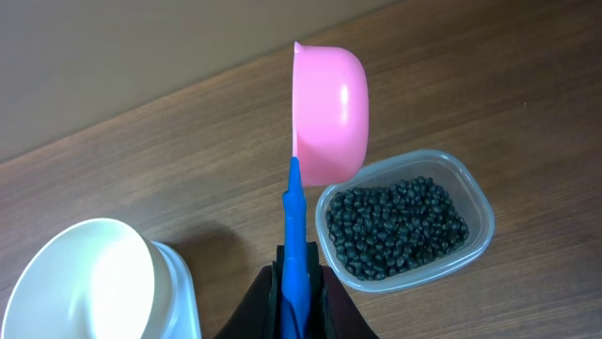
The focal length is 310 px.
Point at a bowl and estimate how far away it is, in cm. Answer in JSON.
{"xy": [427, 163], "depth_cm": 32.0}
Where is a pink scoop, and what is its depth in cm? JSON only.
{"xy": [329, 75], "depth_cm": 12.9}
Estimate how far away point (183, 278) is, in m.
0.367
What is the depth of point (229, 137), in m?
0.465
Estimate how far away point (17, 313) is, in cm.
31.2
